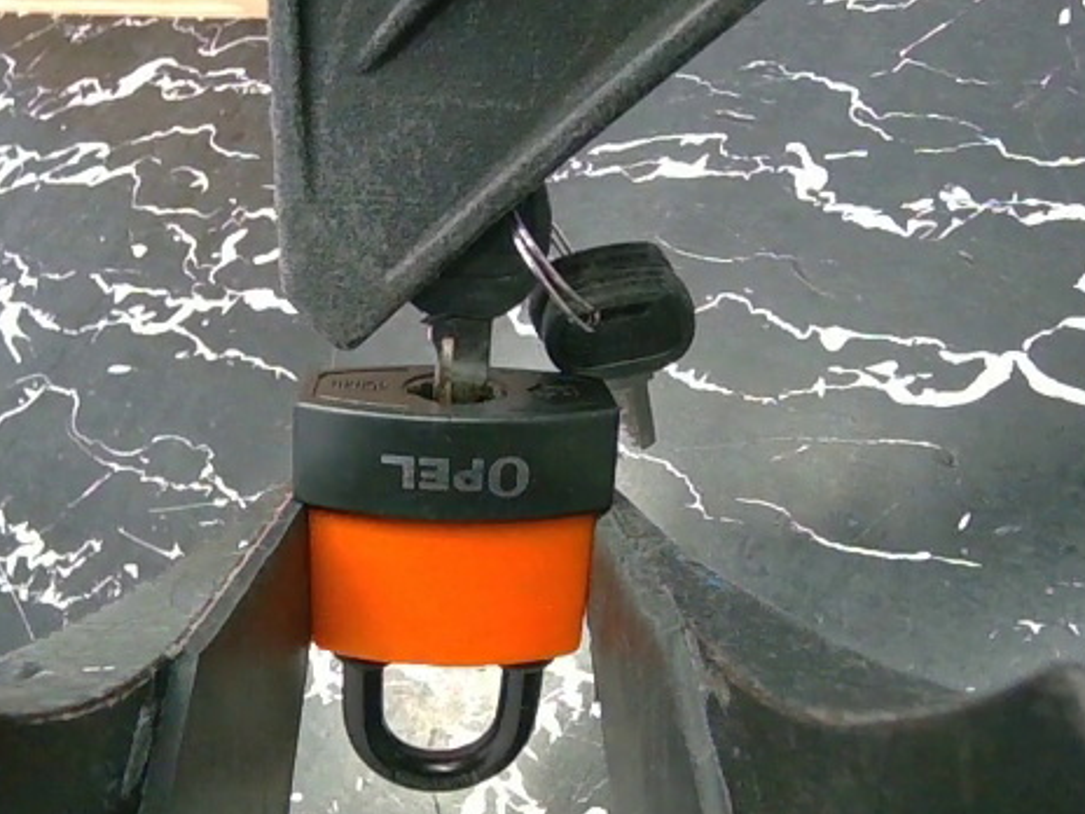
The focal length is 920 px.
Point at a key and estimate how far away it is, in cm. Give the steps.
Pixel: (627, 323)
Opposite edges: (581, 373), (677, 277)
Span in the image = √((677 − 581)² + (373 − 277)²) = 136 px
Physical span ≈ 2.0 cm
Distance = focal length × physical span / span in the image = 920 × 2.0 / 136 = 13.5 cm
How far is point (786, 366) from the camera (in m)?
0.241
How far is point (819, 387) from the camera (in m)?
0.234
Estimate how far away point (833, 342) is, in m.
0.239
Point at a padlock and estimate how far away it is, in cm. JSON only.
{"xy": [450, 511], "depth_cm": 12.5}
